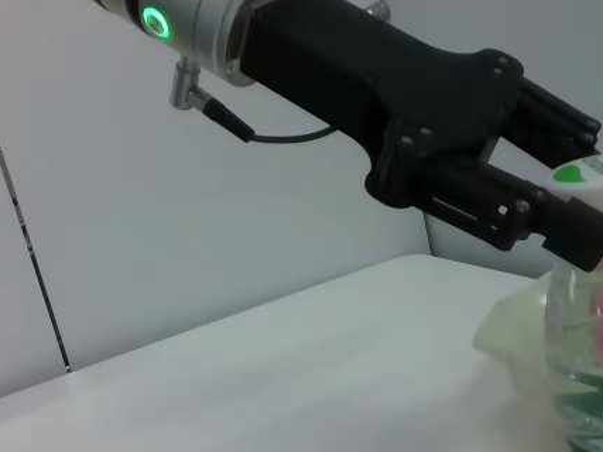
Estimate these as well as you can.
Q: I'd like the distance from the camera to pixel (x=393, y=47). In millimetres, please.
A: ~322 mm.
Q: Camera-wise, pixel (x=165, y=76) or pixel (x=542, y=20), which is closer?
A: Pixel (x=542, y=20).
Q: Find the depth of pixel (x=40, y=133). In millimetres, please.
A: ~781 mm.
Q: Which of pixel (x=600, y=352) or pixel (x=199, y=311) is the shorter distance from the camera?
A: Pixel (x=600, y=352).
